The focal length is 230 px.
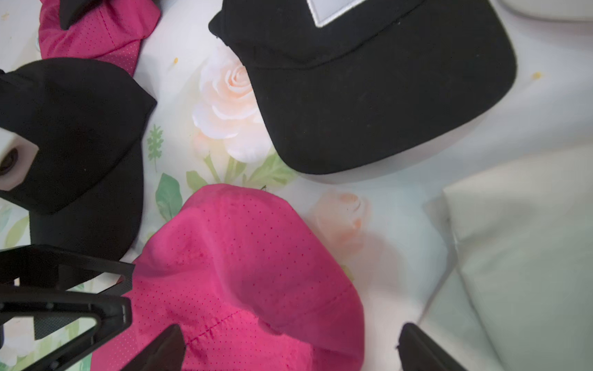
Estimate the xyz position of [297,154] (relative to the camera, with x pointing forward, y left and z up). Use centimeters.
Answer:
(17.2, 0.0, 2.1)

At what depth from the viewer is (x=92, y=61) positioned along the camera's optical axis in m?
0.235

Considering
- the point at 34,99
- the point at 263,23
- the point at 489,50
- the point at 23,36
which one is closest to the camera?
the point at 489,50

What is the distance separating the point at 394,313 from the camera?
0.147 metres

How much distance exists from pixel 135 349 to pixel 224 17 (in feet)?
0.788

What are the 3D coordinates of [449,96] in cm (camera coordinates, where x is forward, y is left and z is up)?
(13.9, -8.8, 4.7)

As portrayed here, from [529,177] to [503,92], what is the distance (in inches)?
2.13

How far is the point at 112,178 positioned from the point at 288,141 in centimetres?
20.4

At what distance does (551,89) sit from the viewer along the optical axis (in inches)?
5.73

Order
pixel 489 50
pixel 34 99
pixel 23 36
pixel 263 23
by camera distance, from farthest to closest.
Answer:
pixel 23 36, pixel 34 99, pixel 263 23, pixel 489 50

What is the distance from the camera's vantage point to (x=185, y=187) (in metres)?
0.217

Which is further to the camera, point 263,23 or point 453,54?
point 263,23

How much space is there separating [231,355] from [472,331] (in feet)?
0.501

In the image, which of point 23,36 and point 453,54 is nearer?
point 453,54

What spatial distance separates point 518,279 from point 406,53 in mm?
131

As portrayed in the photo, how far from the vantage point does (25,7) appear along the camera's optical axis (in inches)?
14.45

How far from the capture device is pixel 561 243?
0.105 m

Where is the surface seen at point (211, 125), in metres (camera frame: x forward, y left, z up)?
(0.219, 0.080, 0.051)

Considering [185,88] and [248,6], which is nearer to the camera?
[248,6]

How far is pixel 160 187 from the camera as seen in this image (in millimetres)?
226

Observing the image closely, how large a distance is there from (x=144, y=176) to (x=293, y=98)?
0.173 m

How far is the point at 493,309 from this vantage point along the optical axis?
0.117m

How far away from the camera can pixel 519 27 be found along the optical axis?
157mm
